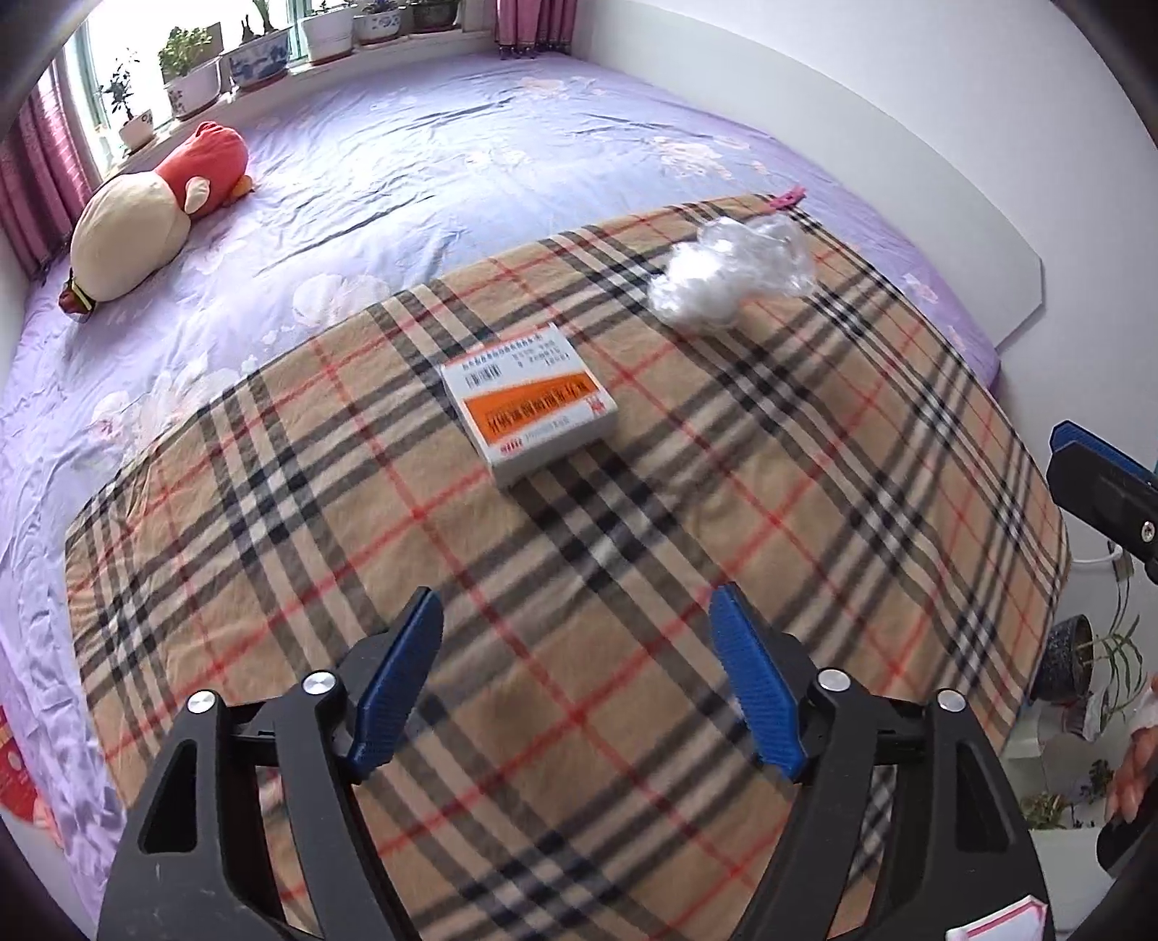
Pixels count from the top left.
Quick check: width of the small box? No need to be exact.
50 millimetres
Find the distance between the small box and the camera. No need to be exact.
155 millimetres
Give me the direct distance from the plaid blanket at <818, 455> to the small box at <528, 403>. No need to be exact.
127 millimetres
